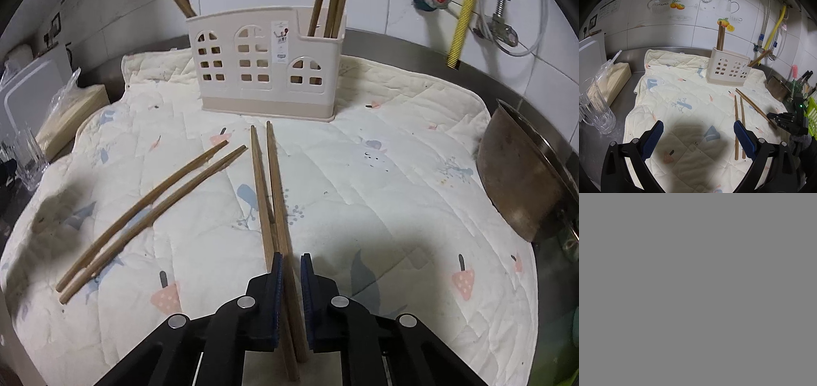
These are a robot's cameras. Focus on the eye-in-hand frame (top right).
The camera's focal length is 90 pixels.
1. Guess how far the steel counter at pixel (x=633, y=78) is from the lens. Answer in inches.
Roughly 13.1 in
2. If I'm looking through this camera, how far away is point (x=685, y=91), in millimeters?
Roughly 308 mm
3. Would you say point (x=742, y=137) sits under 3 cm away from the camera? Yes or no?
No
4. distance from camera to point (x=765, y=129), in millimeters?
Roughly 230 mm
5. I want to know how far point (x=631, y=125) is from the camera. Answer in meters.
Roughly 0.167 m
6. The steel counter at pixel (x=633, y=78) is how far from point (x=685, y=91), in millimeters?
Roughly 255 mm
